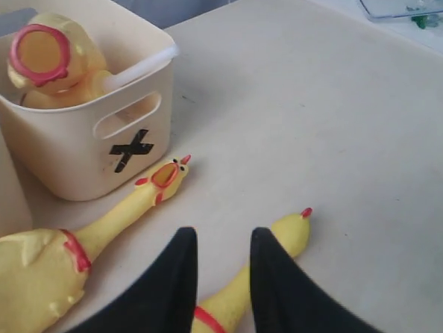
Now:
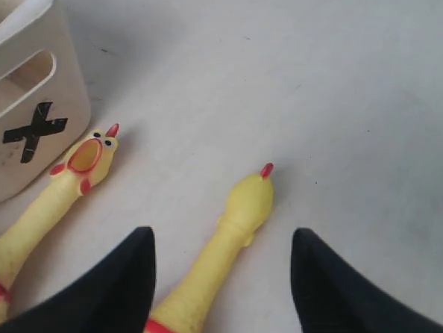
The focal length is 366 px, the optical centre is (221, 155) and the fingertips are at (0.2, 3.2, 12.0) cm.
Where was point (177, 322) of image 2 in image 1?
[219, 314]
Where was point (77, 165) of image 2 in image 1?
[158, 181]
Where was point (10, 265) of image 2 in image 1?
[95, 247]
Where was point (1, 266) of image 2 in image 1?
[89, 246]
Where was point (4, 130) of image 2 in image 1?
[113, 144]
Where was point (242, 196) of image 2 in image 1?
[284, 229]
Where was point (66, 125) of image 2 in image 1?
[151, 149]
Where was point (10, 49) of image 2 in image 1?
[138, 88]
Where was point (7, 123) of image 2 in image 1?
[117, 139]
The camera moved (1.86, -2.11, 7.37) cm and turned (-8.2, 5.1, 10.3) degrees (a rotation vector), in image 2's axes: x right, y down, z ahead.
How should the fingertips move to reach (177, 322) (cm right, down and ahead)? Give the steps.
Match in image 1: (219, 314)
Lens distortion: small
Corrected for the turn = (219, 314) rotated by (8.2, -5.1, -10.3) degrees = (210, 256)
Disparity in y = 256 − 322 = -66 px
Pixels from centre = 256 − 155 = 101 px
Depth = (focal length × move down − pixels from centre × move ahead) / disparity = (366 × (-2.11) − 101 × 7.37) / (-66) = (-772.26 − 744.37) / (-66) = -1516.63 / (-66) = 23.0 cm
Right of the camera = (x − centre x) × depth / focal length = (177 − 221) × 23.0 / 366 = -2.8 cm
Down from the camera = (y − centre y) × depth / focal length = (322 − 155) × 23.0 / 366 = 10.5 cm
Offset = (right, down, depth) − fingertips = (-2.8, 10.5, 23.0) − (0.2, 3.2, 12.0) = (-3.0, 7.3, 11.0) cm
Is that point where the fingertips would close? no
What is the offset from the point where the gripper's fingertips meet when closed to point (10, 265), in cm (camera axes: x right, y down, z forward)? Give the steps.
Match in image 1: (95, 247)
Lens distortion: small
Corrected for the turn = (95, 247) rotated by (8.2, -5.1, -10.3) degrees = (76, 219)
Disparity in x = 76 − 10 = 66 px
Pixels from centre = 76 − 221 = -145 px
Depth = (focal length × move right − pixels from centre × move ahead) / disparity = (366 × 1.86 − (-145) × 7.37) / 66 = (680.76 − (-1068.65)) / 66 = 1749.41 / 66 = 26.5 cm
Right of the camera ≈ -15.1 cm
Down from the camera ≈ 7.9 cm
Offset = (right, down, depth) − fingertips = (-15.1, 7.9, 26.5) − (0.2, 3.2, 12.0) = (-15.3, 4.7, 14.5) cm
Is that point where the fingertips would close? no
